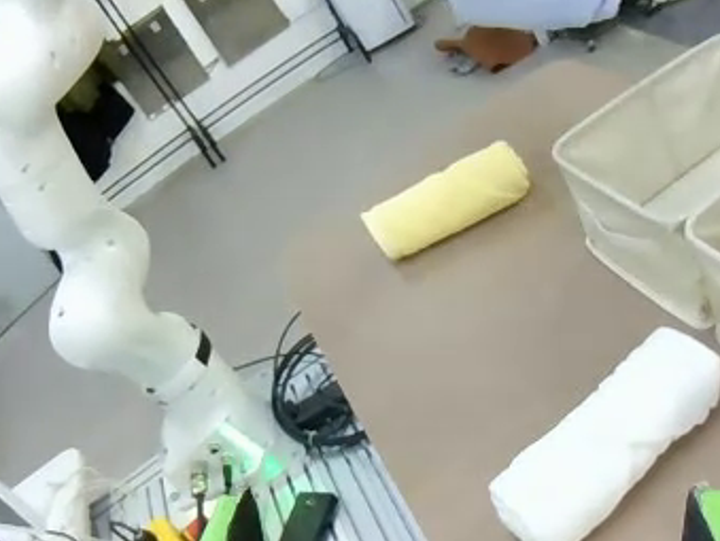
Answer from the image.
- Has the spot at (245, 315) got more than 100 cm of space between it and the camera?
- yes
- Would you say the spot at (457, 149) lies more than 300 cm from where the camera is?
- no
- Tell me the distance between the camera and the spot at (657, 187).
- 85.4 cm
